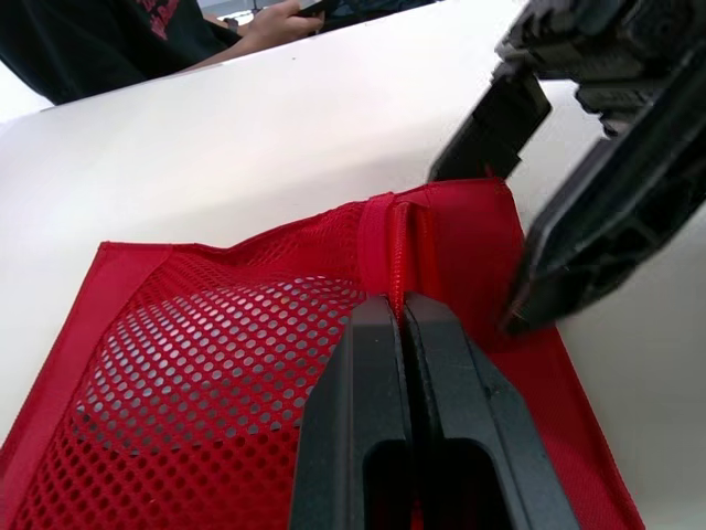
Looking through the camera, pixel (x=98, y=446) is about 12 cm away.
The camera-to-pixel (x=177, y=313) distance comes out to 15 cm.
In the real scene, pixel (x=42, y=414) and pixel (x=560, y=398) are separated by 16 cm, point to point.
